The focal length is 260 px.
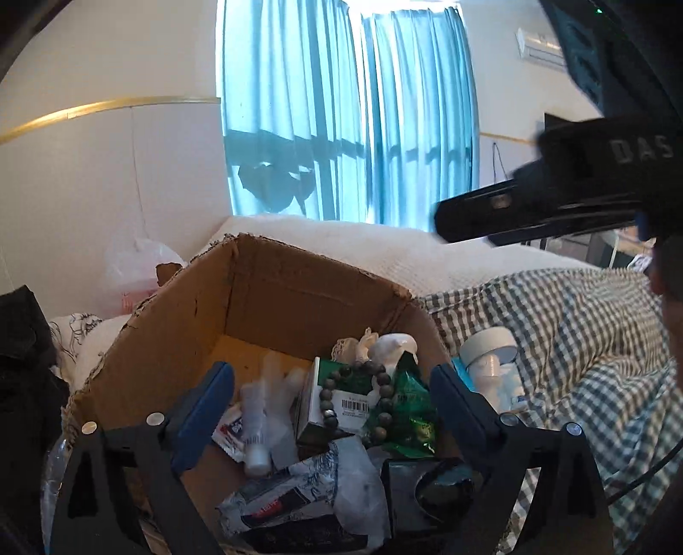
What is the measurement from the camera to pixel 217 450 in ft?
0.611

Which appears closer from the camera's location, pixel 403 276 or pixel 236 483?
pixel 236 483

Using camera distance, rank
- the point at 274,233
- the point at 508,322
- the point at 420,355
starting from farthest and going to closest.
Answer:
1. the point at 274,233
2. the point at 508,322
3. the point at 420,355

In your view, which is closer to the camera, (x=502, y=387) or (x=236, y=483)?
(x=236, y=483)

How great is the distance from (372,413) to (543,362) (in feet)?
0.933

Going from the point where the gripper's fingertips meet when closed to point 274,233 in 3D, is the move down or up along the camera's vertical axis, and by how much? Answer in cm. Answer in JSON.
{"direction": "up", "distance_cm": 17.9}

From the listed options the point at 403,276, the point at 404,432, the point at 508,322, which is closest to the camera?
the point at 404,432

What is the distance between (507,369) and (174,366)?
38.6 cm

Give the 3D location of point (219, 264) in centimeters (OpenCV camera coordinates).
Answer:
(-11.7, -2.6, 24.4)

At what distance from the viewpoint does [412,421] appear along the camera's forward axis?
0.526ft

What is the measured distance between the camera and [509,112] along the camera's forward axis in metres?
1.317

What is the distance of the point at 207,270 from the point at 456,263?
1.431 ft

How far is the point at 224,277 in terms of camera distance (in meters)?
0.261

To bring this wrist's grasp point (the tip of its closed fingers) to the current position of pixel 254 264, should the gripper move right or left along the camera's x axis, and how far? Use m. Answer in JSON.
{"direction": "left", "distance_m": 0.087}

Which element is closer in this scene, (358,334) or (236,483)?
(236,483)

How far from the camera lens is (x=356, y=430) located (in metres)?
0.172

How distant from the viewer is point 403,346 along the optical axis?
225 millimetres

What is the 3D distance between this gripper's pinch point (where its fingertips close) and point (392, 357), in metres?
0.106

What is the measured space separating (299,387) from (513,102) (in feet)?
7.428

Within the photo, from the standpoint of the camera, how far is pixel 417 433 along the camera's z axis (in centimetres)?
15.4

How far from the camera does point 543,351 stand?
0.939 feet

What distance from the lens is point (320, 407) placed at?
0.187m

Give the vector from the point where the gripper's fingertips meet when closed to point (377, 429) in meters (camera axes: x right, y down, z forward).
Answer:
(0.029, 0.062, 0.034)

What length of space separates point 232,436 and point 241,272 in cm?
16.8

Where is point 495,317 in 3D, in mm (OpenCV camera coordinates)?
(242, 41, 348)

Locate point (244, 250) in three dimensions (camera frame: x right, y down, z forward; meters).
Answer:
(-0.097, -0.042, 0.264)

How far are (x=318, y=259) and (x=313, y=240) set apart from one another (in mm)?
330
